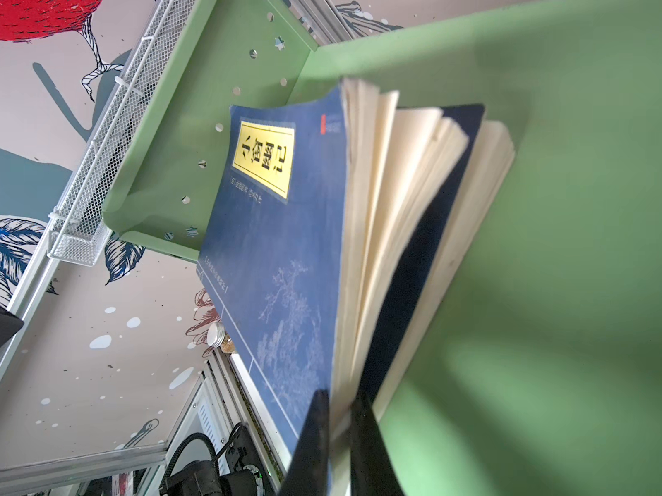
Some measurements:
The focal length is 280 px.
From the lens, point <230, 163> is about 21.7 cm away.
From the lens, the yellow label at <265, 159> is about 16.4 cm away.
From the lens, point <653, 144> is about 7.7 cm away.
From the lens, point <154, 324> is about 61.8 cm away.
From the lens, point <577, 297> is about 8.1 cm away.
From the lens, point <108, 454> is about 67.0 cm away.
